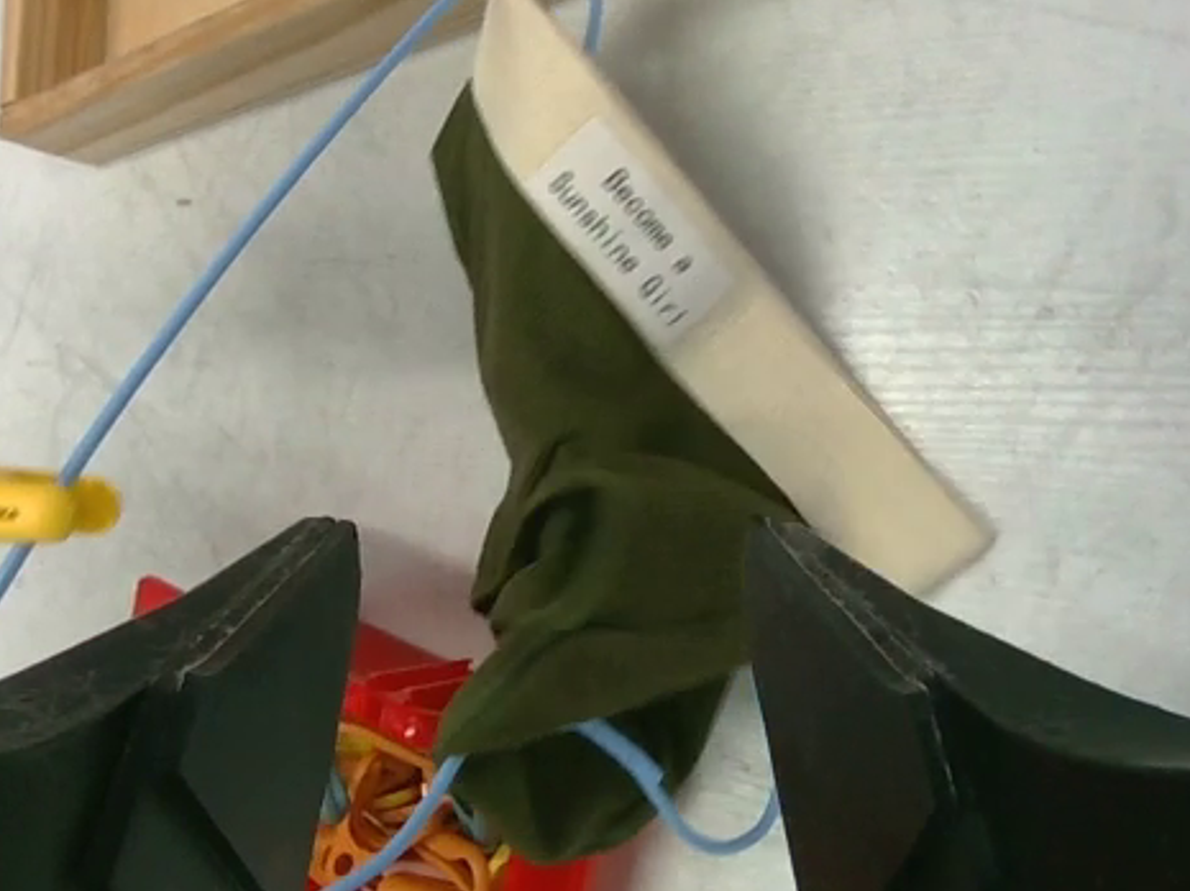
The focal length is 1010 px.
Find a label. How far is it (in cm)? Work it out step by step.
Position in the image: (620, 224)
Endpoints: (558, 150), (701, 318)
Span in the image = √((701 - 558)² + (318 - 150)²) = 221 px
Actual span ≈ 6.0 cm
Depth = focal length × actual span / span in the image = 1010 × 6.0 / 221 = 27.4 cm
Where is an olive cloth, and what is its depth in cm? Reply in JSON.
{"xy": [610, 577], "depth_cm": 25.2}
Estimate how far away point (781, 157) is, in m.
0.323
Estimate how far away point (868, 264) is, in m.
0.304
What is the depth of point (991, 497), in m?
0.279
